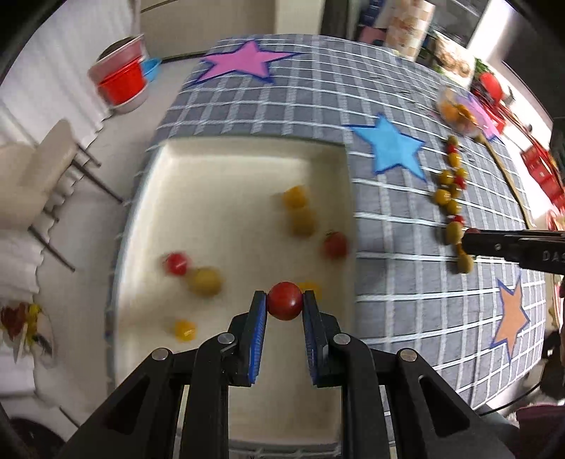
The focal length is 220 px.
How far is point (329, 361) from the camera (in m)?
0.070
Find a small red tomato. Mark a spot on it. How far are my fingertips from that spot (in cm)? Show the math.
Where the fingertips would meet: at (284, 296), depth ≈ 13.1 cm
Small red tomato: at (285, 297), depth ≈ 11.0 cm
Ahead = object depth - fingertip depth = 11.0 - 13.1 = -2.1 cm
Right of the fingertips ≈ 0.1 cm
Down from the fingertips ≈ -0.6 cm
Total distance = √(ahead² + right² + down²) = √((-2.1)² + 0.1² + (-0.6)²) = 2.2 cm
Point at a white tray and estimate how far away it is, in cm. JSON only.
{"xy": [210, 203], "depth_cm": 20.7}
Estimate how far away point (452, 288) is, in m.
0.191
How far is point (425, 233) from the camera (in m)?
0.210
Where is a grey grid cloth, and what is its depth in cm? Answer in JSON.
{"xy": [412, 300], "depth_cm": 18.7}
